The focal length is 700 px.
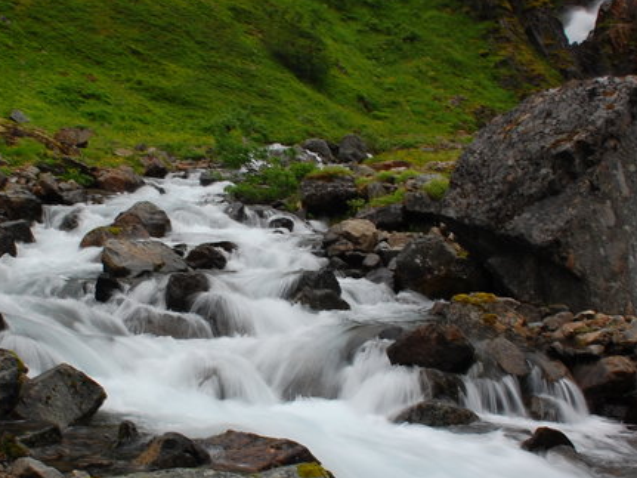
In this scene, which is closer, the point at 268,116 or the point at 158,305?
the point at 158,305

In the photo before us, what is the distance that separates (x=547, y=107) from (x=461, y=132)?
109 feet

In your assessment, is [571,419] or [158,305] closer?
[571,419]

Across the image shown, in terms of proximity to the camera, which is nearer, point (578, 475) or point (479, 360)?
point (578, 475)

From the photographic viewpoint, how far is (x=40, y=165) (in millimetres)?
20939

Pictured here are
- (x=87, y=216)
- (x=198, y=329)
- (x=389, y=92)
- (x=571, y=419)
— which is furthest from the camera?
(x=389, y=92)

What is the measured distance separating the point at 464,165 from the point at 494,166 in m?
0.86

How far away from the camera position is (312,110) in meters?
41.4

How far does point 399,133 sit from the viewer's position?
142 ft

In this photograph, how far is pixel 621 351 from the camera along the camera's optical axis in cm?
1122

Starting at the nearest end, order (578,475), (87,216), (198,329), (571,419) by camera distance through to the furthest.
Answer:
(578,475) < (571,419) < (198,329) < (87,216)

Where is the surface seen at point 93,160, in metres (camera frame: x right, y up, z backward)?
(-7.87, 2.74, -24.08)

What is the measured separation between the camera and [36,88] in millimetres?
30442

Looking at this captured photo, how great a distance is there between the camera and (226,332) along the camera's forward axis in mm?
12365

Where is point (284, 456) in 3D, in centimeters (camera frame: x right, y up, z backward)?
(-35, -222, -703)

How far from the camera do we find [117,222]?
678 inches

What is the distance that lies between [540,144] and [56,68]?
87.3 ft

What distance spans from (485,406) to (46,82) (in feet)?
90.6

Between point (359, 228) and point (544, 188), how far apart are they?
17.0 feet

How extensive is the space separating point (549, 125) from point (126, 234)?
974cm

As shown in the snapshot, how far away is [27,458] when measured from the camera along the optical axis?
6147mm

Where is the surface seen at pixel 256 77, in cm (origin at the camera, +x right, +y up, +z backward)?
(-379, 966, -4233)

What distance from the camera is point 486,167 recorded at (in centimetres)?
1464
